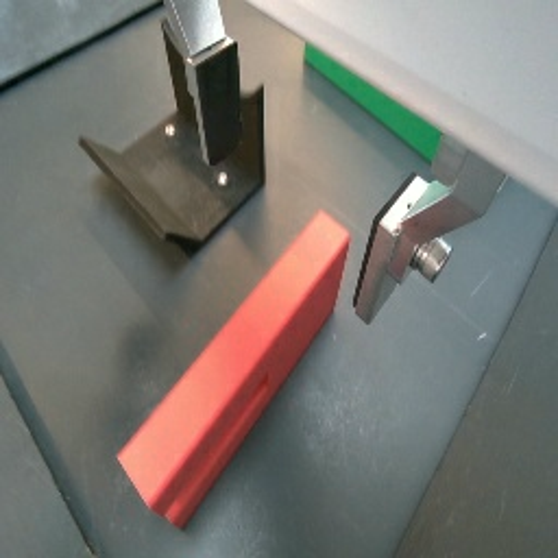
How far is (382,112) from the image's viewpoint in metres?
0.346

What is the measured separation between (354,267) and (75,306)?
218 mm

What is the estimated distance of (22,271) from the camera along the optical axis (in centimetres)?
27.2

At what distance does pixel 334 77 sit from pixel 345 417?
0.285m

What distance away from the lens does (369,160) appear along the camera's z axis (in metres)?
0.329

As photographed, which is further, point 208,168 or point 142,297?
point 208,168

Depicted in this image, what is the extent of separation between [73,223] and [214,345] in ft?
0.651

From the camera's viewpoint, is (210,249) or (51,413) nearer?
(51,413)

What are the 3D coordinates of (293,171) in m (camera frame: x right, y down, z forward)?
(0.020, -0.077, 0.322)

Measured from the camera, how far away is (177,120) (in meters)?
0.342

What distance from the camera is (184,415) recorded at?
158mm

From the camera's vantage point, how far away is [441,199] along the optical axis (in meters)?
0.093

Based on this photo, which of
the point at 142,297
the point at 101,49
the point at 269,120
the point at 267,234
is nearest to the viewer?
the point at 142,297

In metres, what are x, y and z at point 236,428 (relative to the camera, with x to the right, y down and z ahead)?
(-0.021, 0.064, 0.196)

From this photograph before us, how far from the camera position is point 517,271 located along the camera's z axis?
10.67 inches

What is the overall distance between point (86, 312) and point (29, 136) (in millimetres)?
190

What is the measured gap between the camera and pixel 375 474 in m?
0.206

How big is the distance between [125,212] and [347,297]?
20.0cm

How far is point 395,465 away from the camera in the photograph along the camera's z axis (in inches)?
8.19

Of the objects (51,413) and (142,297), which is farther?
(142,297)

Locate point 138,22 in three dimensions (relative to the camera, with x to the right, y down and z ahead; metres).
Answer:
(-0.177, -0.253, 0.443)

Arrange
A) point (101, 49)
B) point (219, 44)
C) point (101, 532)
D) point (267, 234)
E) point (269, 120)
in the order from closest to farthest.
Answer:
point (219, 44) → point (101, 532) → point (267, 234) → point (269, 120) → point (101, 49)

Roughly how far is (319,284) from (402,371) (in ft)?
0.285
